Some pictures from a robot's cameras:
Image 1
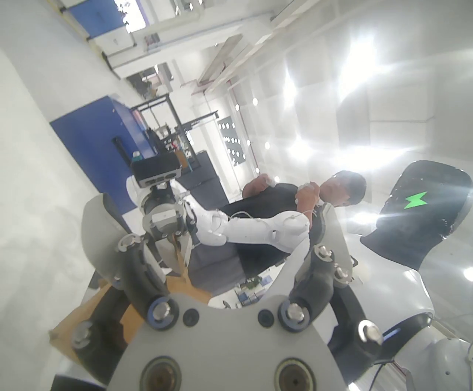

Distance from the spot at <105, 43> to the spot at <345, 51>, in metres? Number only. 5.66
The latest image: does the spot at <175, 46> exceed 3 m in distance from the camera yep
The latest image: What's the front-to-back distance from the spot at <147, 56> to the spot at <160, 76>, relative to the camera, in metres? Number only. 1.22
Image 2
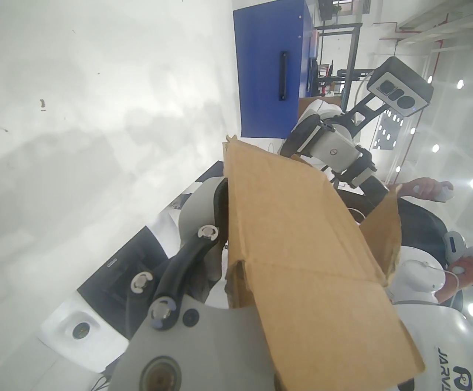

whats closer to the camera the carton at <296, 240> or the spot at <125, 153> carton at <296, 240>
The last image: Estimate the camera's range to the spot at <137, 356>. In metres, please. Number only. 0.05
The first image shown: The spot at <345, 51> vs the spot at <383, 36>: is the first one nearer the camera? nope
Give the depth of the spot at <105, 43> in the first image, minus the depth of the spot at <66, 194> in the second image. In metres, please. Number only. 3.96
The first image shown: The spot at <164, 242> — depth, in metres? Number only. 0.25
